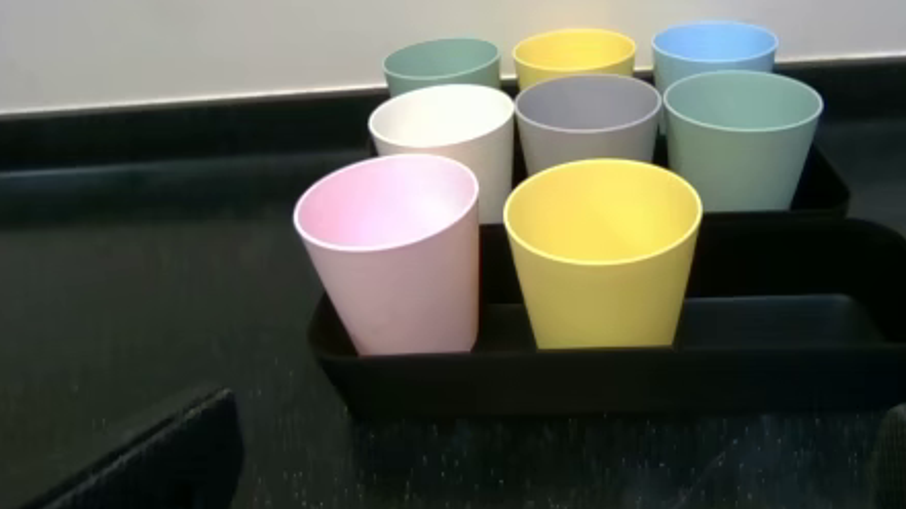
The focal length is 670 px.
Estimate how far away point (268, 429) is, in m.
0.291
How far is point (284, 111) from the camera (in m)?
0.477
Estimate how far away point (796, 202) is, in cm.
35.0
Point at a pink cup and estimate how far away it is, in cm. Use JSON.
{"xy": [393, 251], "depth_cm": 24.2}
